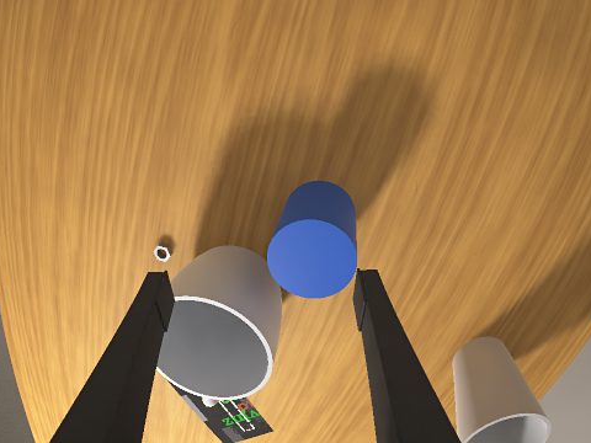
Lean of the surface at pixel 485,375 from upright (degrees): 7
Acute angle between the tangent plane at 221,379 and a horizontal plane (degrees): 89
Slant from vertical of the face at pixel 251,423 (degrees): 80
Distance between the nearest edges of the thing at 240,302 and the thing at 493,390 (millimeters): 141
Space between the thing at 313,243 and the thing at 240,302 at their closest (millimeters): 22
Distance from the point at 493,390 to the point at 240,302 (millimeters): 186
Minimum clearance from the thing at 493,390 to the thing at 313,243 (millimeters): 135
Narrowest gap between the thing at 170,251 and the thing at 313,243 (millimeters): 94
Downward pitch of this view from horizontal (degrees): 65
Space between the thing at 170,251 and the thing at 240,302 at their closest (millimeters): 17
